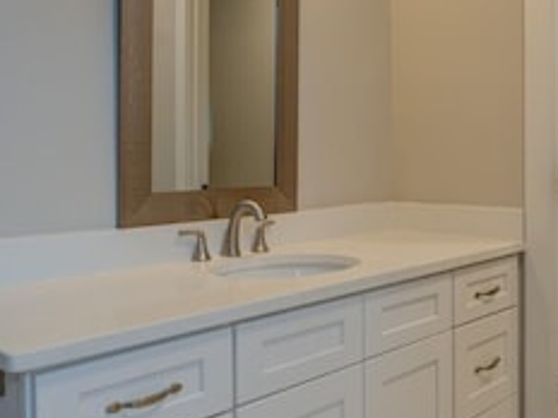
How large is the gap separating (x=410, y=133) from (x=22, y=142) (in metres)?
1.35

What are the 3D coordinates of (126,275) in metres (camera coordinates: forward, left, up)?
(1.91, 0.35, -0.16)

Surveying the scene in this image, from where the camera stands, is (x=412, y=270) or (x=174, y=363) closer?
(x=174, y=363)

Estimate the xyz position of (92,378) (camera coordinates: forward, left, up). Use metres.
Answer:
(1.28, 0.29, -0.27)

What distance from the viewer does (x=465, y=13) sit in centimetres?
255

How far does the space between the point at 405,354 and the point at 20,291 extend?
34.7 inches

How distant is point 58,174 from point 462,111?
1318 mm

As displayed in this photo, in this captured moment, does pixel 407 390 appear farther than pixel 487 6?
No

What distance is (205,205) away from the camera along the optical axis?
215 centimetres

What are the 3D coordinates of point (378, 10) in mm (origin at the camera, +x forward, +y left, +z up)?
(2730, -348, 671)

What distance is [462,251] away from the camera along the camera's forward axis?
217cm

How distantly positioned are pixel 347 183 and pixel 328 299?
987mm

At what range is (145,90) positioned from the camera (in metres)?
1.99

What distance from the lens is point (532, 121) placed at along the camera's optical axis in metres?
2.35

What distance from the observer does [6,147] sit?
178 centimetres

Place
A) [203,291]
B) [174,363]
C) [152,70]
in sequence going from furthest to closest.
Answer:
[152,70] > [203,291] > [174,363]

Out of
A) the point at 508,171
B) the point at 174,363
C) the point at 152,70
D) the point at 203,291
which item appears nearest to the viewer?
the point at 174,363

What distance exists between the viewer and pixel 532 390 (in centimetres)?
237

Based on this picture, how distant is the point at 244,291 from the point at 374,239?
983 mm

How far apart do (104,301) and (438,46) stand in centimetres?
155

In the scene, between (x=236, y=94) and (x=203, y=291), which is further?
(x=236, y=94)

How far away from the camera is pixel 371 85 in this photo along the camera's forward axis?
2.71m

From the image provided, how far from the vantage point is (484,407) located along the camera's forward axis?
221 cm
